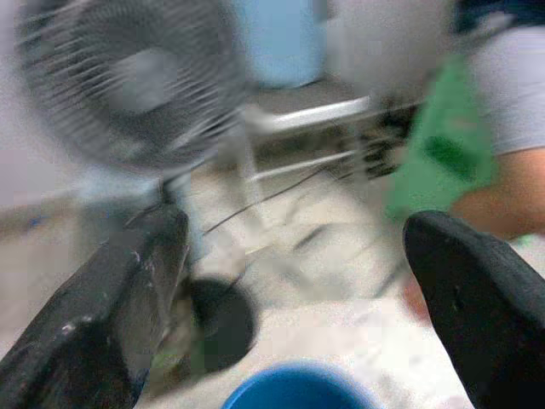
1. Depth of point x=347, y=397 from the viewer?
~55.2 cm
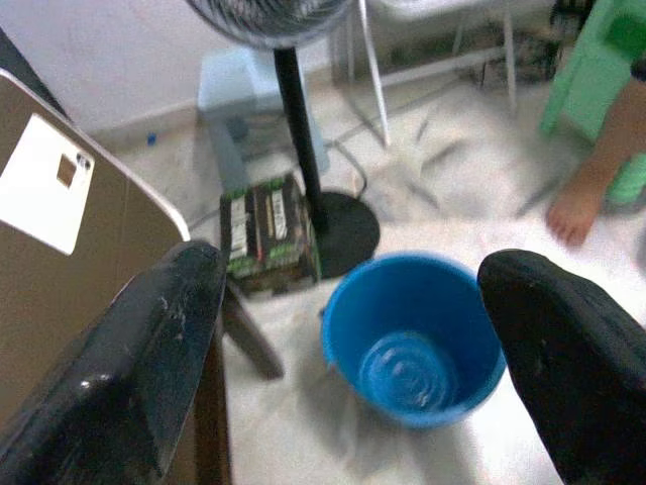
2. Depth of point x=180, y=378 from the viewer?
~7.5 cm
